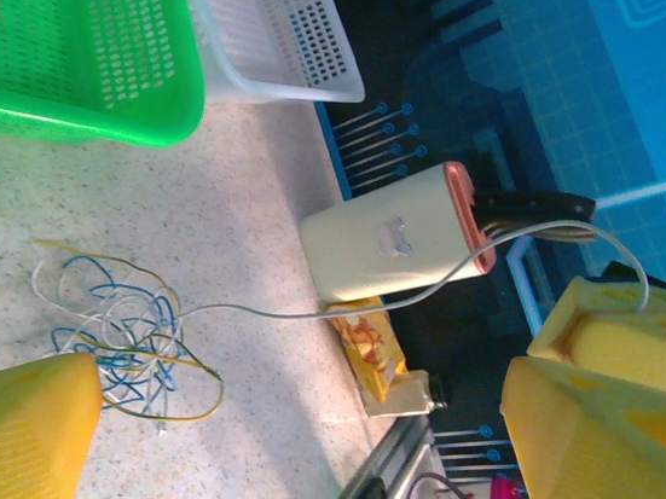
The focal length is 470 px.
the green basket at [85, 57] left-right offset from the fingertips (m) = left by 0.179
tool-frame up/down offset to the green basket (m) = up by 0.009
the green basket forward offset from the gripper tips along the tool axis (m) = 0.329
